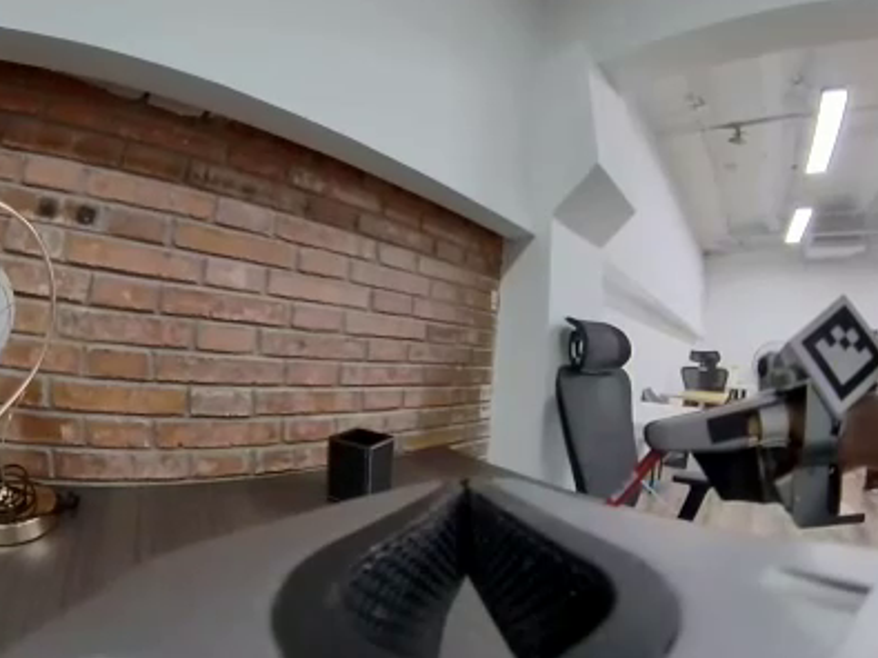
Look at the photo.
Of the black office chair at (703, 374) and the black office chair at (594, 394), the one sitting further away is the black office chair at (703, 374).
